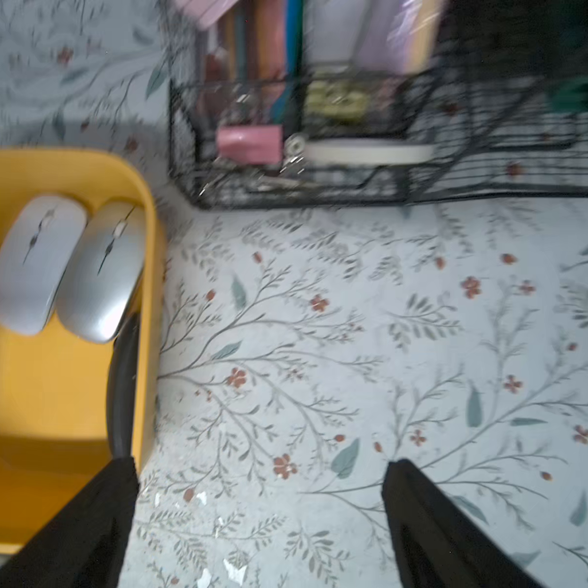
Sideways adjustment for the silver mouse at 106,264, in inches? Left: 5.0 in
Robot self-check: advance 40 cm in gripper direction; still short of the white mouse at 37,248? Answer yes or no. No
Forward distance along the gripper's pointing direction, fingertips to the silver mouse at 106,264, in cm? Approx. 17.8 cm
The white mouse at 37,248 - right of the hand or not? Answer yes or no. No
